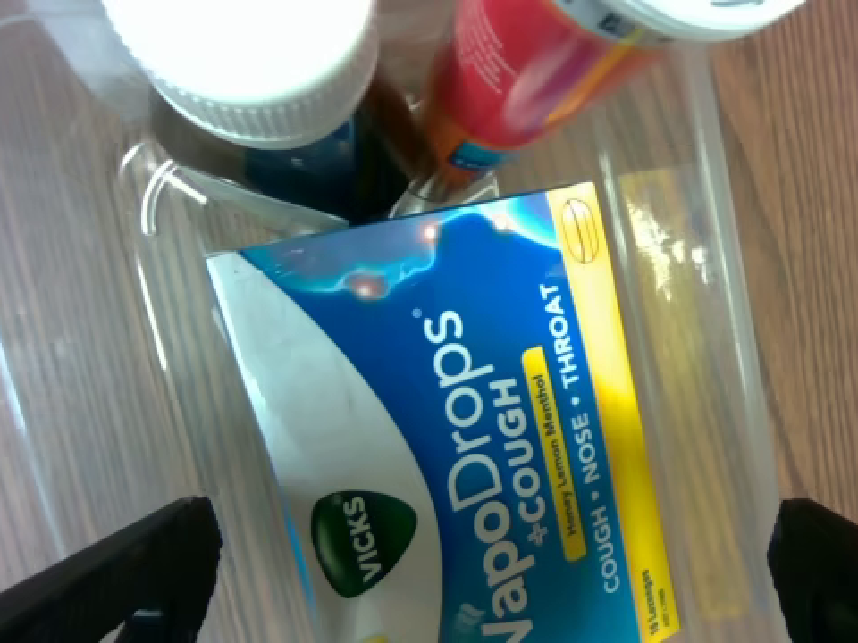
1. How far do the fingertips need to slide left or right to match up with the container at (88,422)? In inches, please.
4.6 to the left
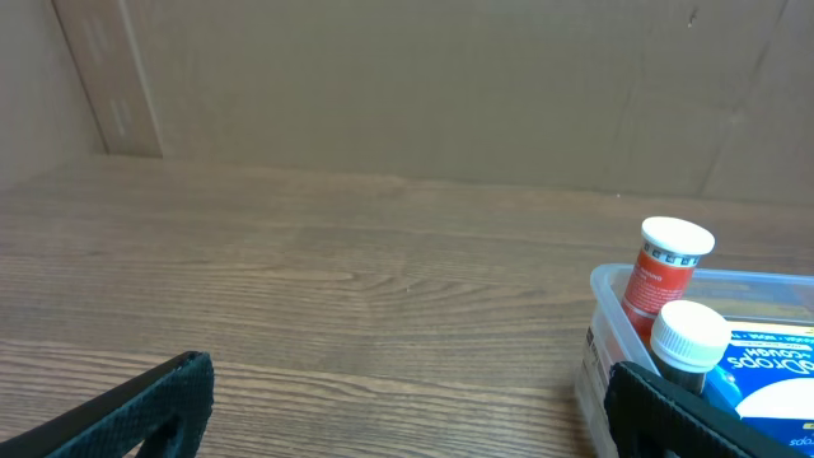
2. How far do the fingertips need to slide left or right to match up with the container at (742,293)? In inches, please.
8.4 to the right
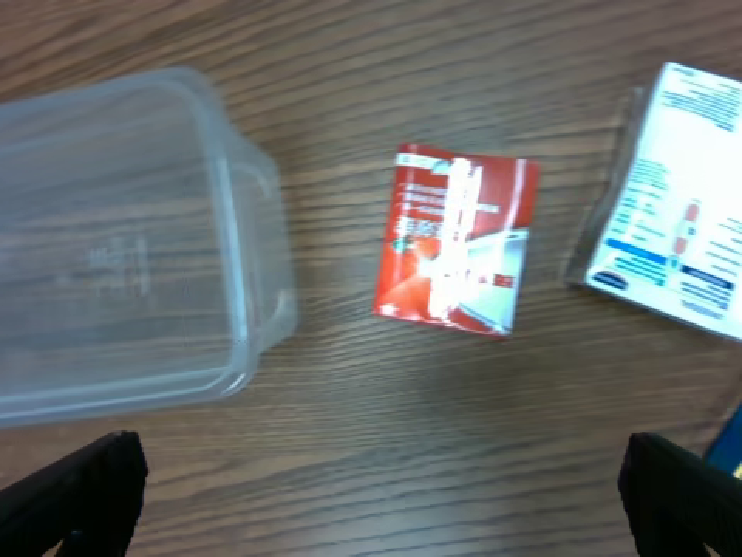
3. How far do the fingertips need to slide left or right to match up with the red box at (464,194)? In inches, please.
1.7 to the right
